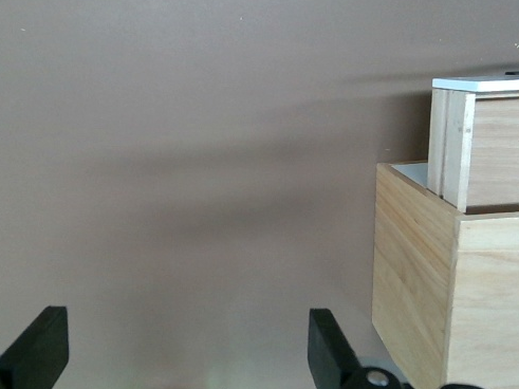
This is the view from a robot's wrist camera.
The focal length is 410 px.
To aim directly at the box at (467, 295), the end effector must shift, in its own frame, down.
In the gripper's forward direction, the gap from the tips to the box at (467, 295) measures 20.8 centimetres.
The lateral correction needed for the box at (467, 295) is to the right.
